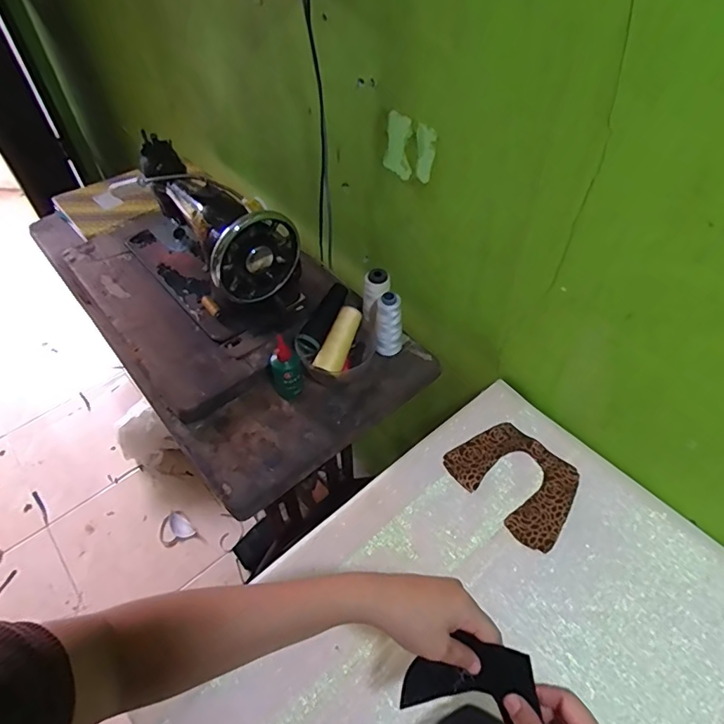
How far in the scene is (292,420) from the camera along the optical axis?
0.73 m

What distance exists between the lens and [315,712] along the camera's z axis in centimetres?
50.2

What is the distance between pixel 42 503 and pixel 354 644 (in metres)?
1.27

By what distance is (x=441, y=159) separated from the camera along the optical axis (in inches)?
25.19

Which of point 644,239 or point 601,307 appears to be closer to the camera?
point 644,239

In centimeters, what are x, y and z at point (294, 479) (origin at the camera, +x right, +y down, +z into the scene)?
(-9.4, 16.4, 68.5)

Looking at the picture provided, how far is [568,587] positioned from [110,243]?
96.9 cm

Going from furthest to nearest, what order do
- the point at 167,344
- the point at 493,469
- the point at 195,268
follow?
the point at 195,268 > the point at 167,344 > the point at 493,469

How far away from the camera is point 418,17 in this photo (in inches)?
21.35

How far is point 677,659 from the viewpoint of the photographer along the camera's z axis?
0.52 metres

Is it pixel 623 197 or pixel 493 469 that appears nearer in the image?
pixel 623 197

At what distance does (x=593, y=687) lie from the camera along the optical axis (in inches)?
19.78

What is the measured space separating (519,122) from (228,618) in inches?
21.54

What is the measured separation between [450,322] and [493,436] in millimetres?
219

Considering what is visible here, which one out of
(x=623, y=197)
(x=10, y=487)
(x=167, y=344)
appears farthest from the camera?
(x=10, y=487)

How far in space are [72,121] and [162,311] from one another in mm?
1815

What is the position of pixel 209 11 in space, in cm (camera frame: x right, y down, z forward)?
(-31.4, -72.3, 101.6)

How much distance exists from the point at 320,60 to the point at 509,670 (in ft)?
2.41

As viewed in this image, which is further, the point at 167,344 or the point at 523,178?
the point at 167,344

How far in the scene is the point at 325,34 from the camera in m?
0.65

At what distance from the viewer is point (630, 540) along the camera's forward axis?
59.8 cm

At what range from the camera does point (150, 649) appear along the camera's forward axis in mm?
341

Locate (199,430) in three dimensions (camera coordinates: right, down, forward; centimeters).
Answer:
(-23.6, 10.0, 71.9)
